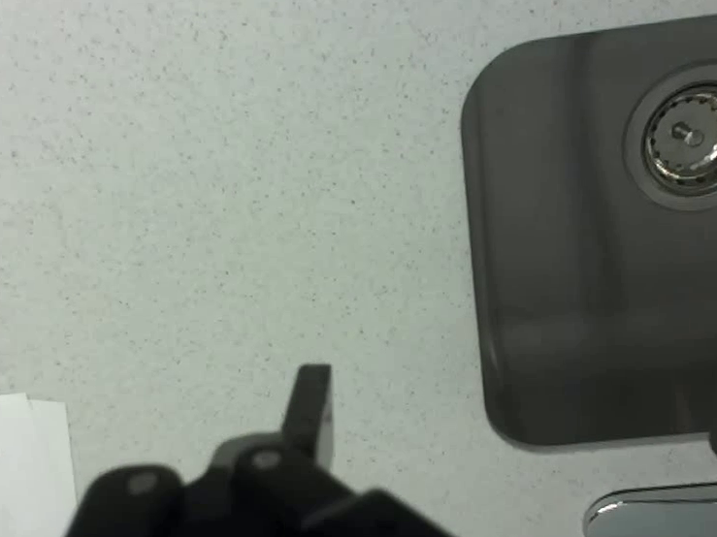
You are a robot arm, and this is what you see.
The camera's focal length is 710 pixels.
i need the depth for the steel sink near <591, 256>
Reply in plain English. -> Along the camera's viewing axis, the steel sink near <591, 256> is 0.58 metres out.
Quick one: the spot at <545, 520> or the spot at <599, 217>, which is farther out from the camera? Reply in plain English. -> Of the spot at <599, 217> and the spot at <545, 520>, the more remote from the camera is the spot at <599, 217>.
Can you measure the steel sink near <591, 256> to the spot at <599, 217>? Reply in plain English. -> Going straight from the steel sink near <591, 256> to the spot at <599, 217> covers 0.03 metres.
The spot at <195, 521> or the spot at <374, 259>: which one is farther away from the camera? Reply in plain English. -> Between the spot at <374, 259> and the spot at <195, 521>, the one that lies farther from the camera is the spot at <374, 259>.
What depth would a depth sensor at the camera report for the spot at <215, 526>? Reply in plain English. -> Relative to the camera, the spot at <215, 526> sits at a depth of 0.11 metres.
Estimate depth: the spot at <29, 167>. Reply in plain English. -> In this image, the depth of the spot at <29, 167> is roughly 0.42 metres.
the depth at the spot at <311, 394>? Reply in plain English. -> The spot at <311, 394> lies at roughly 0.14 metres from the camera.
